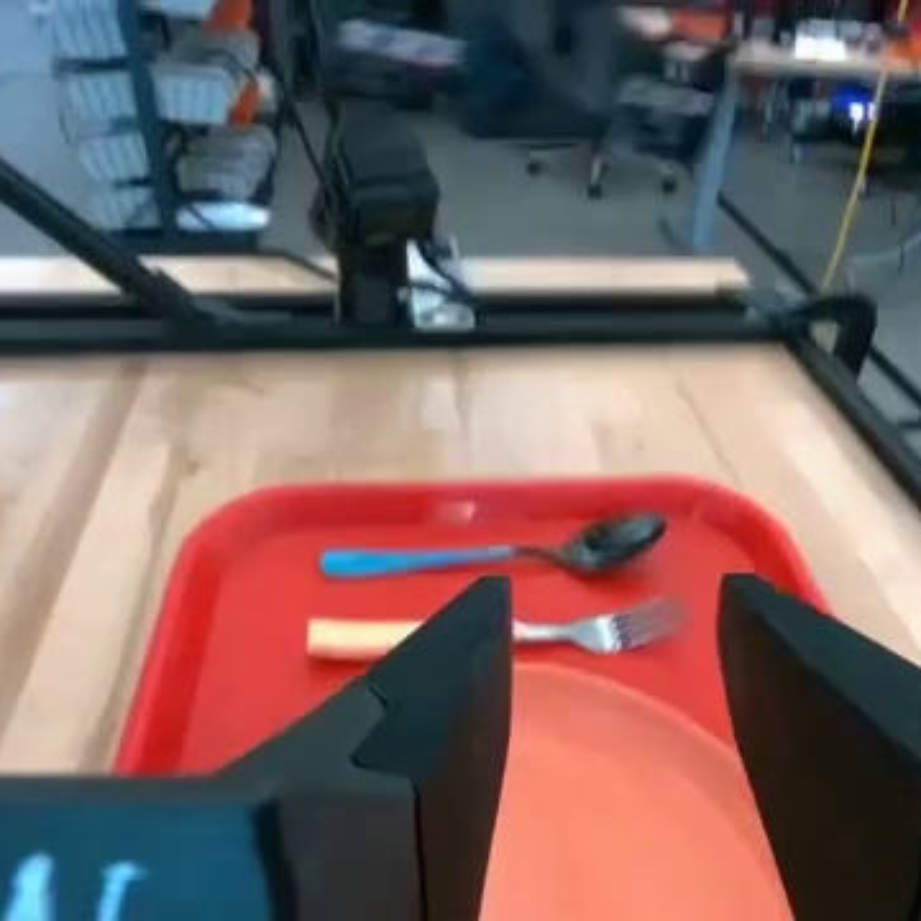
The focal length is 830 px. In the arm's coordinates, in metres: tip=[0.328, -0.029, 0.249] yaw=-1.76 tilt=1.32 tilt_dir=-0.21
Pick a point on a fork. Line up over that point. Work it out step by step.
Fork: at (351, 640)
Going straight down, the gripper lands: below the picture
Error right in the picture ≈ -0.090 m
Error up in the picture ≈ 0.217 m
Picture right, in the arm's axes = (cos(yaw), sin(yaw)) = (cos(-1.76), sin(-1.76)) = (-0.188, -0.982)
Picture up, in the arm's axes = (-sin(yaw), cos(yaw)) = (0.982, -0.188)
Move = error right · picture right + error up · picture up = -0.090 · (-0.188, -0.982) + 0.217 · (0.982, -0.188) = (0.230, 0.048) m
Target = tip + move = (0.328, -0.029) + (0.230, 0.048) = (0.558, 0.019) m
Length of the move = √(0.230² + 0.048²) = 0.235 m
Lined up already (within 0.02 m)? 0.235 ≥ 0.02, so no
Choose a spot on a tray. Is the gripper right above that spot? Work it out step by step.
Tray: at (231, 681)
Going straight down, the gripper lands: below the picture
Error right in the picture ≈ -0.147 m
Error up in the picture ≈ 0.195 m
Picture right, in the arm's axes = (cos(yaw), sin(yaw)) = (cos(-1.76), sin(-1.76)) = (-0.188, -0.982)
Picture up, in the arm's axes = (-sin(yaw), cos(yaw)) = (0.982, -0.188)
Move = error right · picture right + error up · picture up = -0.147 · (-0.188, -0.982) + 0.195 · (0.982, -0.188) = (0.219, 0.108) m
Target = tip + move = (0.328, -0.029) + (0.219, 0.108) = (0.547, 0.079) m
Length of the move = √(0.219² + 0.108²) = 0.244 m
Lined up (within 0.02 m)? 0.244 ≥ 0.02, so no
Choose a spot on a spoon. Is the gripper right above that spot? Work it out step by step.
Spoon: at (612, 541)
Going straight down, the gripper lands: below the picture
Error right in the picture ≈ 0.049 m
Error up in the picture ≈ 0.295 m
Picture right, in the arm's axes = (cos(yaw), sin(yaw)) = (cos(-1.76), sin(-1.76)) = (-0.188, -0.982)
Picture up, in the arm's axes = (-sin(yaw), cos(yaw)) = (0.982, -0.188)
Move = error right · picture right + error up · picture up = 0.049 · (-0.188, -0.982) + 0.295 · (0.982, -0.188) = (0.280, -0.104) m
Target = tip + move = (0.328, -0.029) + (0.280, -0.104) = (0.608, -0.133) m
Length of the move = √(0.280² + (-0.104)²) = 0.299 m
Lined up (within 0.02 m)? 0.299 ≥ 0.02, so no
